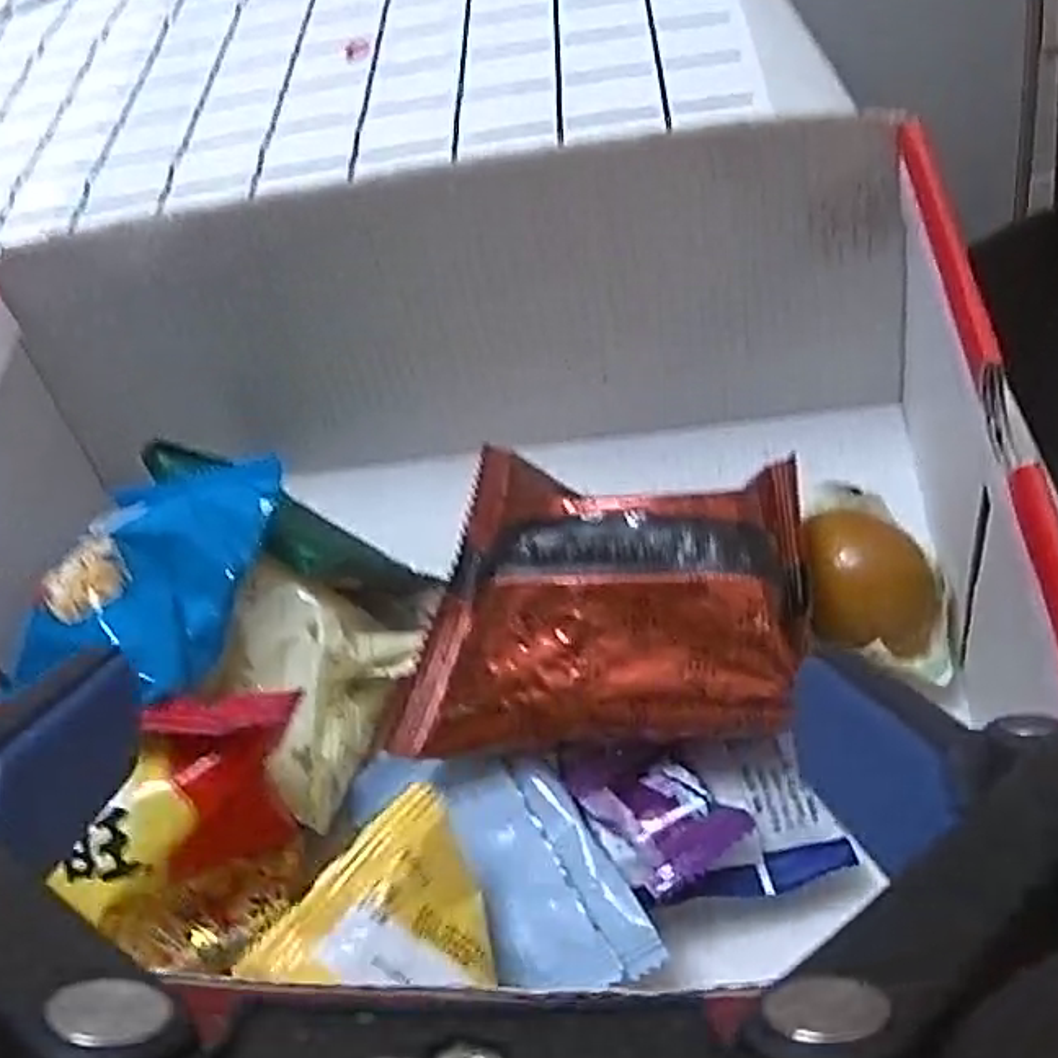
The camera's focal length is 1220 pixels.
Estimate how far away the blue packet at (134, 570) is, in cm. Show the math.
True span ≈ 4.4 cm
Opposite edges: (74, 549), (232, 605)
Span in pixels = √((232 - 74)² + (605 - 549)²) = 168 px
Depth = focal length · true span / span in pixels = 1220 · 4.4 / 168 = 32.0 cm
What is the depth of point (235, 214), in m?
0.343
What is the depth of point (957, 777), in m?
0.094
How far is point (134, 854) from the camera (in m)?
0.246
